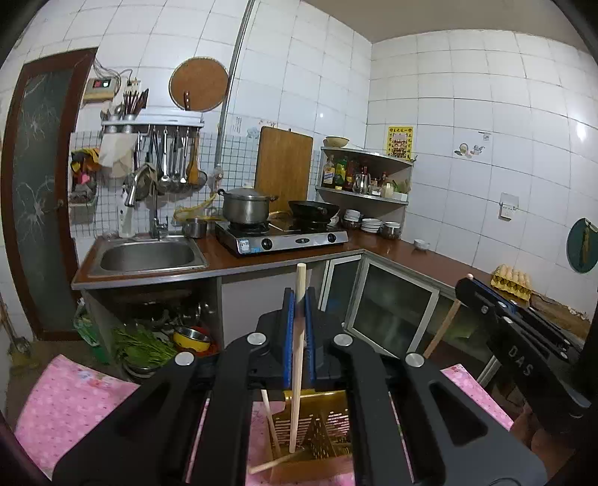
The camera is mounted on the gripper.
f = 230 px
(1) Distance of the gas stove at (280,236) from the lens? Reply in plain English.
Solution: Looks like 1.10 m.
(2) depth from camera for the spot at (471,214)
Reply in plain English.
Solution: The depth is 1.27 m.
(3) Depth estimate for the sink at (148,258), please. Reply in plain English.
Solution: I'd estimate 0.85 m.
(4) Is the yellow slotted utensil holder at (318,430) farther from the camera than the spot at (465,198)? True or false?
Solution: false
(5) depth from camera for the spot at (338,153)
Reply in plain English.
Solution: Estimated at 1.66 m.
